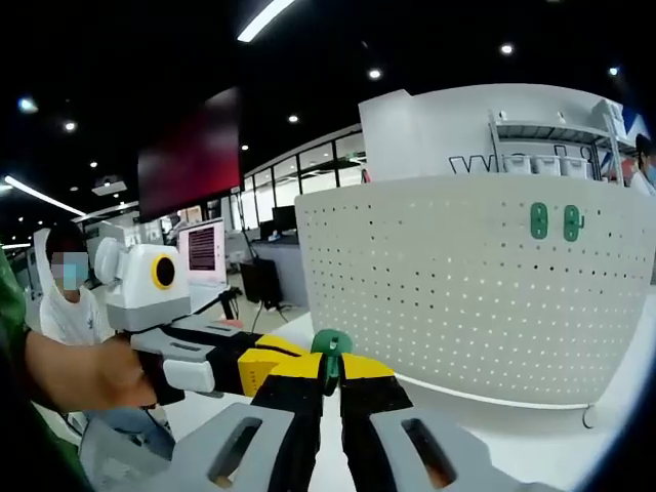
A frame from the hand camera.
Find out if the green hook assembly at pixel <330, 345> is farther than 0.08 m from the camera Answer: Yep
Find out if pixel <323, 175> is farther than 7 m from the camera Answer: Nope
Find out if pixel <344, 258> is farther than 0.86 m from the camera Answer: Nope
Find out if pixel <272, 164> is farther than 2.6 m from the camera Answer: Yep
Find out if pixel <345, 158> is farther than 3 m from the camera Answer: Yep
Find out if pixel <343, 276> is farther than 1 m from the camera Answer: Nope
